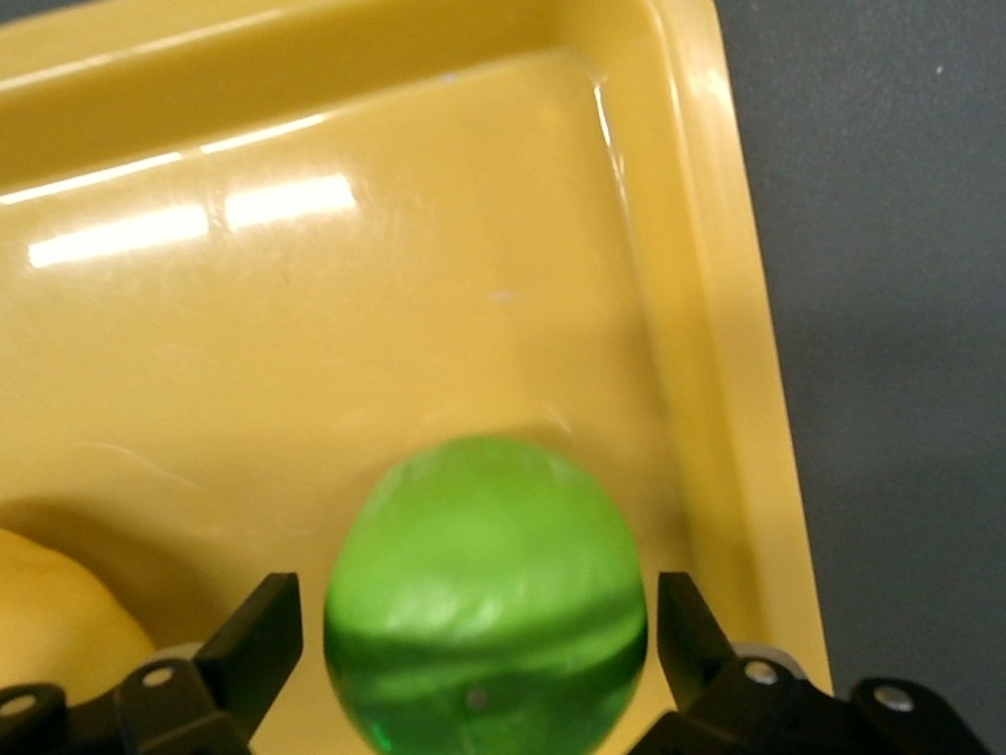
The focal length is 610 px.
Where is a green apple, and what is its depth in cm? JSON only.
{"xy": [488, 600], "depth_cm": 12.0}
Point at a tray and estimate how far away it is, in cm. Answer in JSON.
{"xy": [315, 348], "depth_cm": 17.2}
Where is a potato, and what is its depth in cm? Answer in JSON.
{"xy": [47, 606], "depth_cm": 14.2}
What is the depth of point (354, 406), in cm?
17.5
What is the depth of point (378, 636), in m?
0.121
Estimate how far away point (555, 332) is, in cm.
17.1
